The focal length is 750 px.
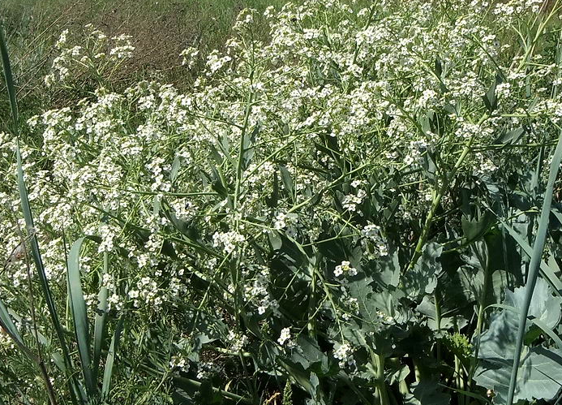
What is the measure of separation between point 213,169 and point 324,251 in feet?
1.19

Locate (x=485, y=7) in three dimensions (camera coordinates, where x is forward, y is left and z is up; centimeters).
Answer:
(263, -73, 70)

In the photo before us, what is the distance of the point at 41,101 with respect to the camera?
431cm

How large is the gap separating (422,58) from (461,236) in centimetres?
53

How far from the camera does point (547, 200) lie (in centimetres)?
140

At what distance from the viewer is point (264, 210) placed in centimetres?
185

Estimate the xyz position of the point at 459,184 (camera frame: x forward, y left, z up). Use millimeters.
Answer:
(2120, -511, 51)

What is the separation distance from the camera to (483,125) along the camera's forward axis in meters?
1.91

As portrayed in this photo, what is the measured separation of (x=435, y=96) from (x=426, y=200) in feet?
0.91

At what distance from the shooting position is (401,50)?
2165 millimetres

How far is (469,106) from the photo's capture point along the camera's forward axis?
80.7 inches

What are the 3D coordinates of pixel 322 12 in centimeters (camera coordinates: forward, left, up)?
(262, -15, 66)

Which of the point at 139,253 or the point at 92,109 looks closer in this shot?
the point at 139,253

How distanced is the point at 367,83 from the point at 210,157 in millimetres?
468

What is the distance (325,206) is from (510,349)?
58 centimetres

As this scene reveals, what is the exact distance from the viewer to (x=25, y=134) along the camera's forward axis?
3.58 m

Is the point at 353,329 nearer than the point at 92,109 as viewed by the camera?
Yes

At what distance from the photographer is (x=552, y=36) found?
2703mm

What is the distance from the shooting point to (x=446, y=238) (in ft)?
6.96

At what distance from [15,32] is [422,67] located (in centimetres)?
411

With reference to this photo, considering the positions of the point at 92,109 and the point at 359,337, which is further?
the point at 92,109
